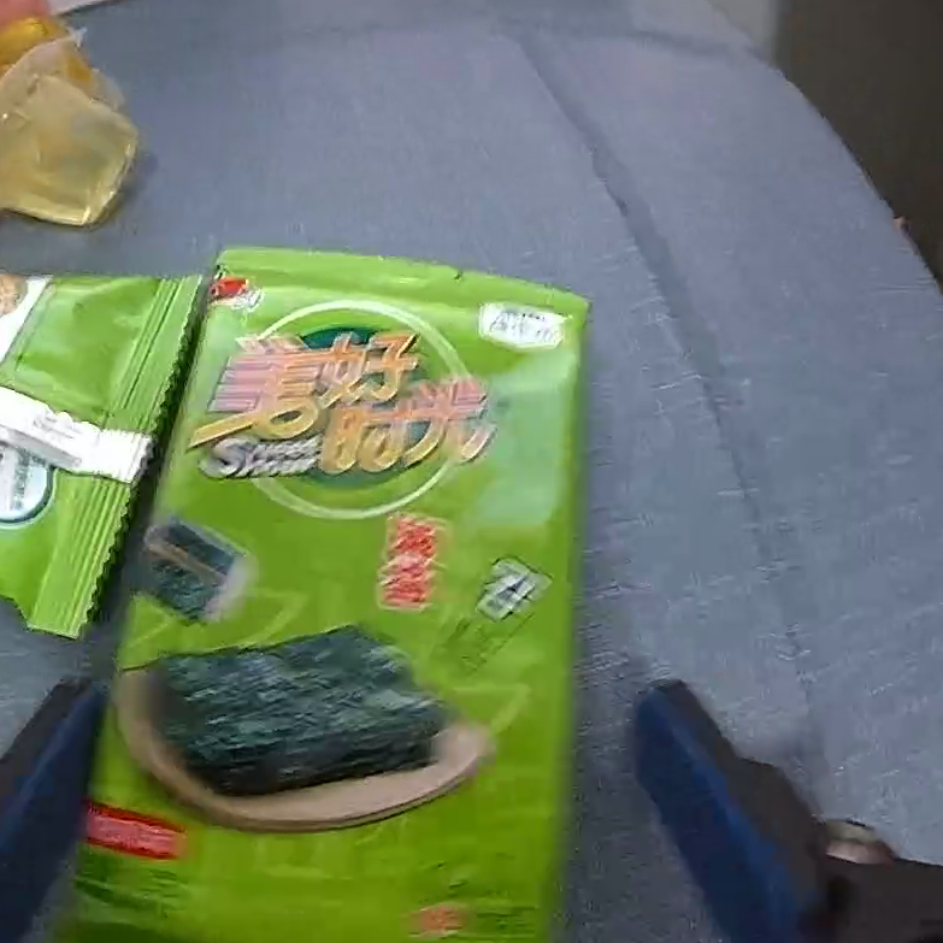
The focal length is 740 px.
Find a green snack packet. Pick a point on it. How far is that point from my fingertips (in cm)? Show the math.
Where the fingertips would meet: pixel (373, 693), depth ≈ 12.9 cm
Green snack packet: pixel (323, 840), depth ≈ 9.9 cm
Forward = object depth - fingertip depth = 9.9 - 12.9 = -3.0 cm
Right of the fingertips ≈ -0.7 cm
Down from the fingertips ≈ 1.4 cm
Distance = √(forward² + right² + down²) = √((-3.0)² + (-0.7)² + 1.4²) = 3.4 cm
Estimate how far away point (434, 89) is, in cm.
19.7
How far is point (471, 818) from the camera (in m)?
0.101
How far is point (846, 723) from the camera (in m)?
0.122
